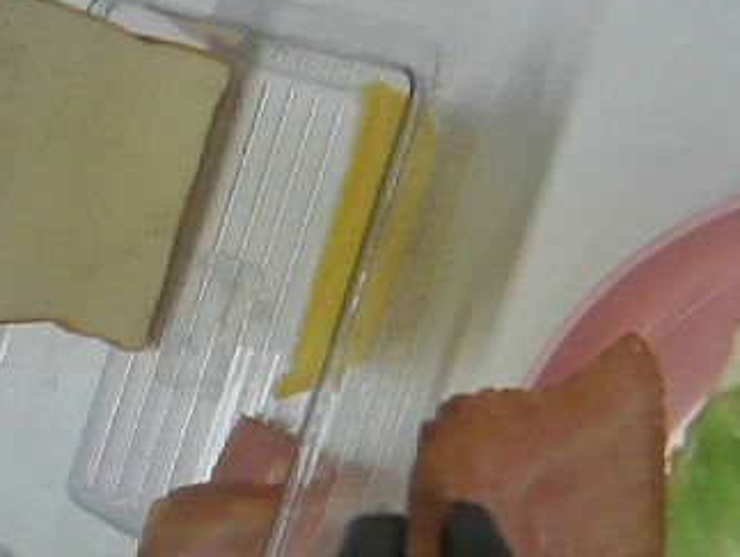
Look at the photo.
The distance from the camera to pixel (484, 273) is 34cm.
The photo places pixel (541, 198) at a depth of 33cm.
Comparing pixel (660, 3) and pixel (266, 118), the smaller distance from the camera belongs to pixel (660, 3).
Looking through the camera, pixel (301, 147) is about 38cm away.
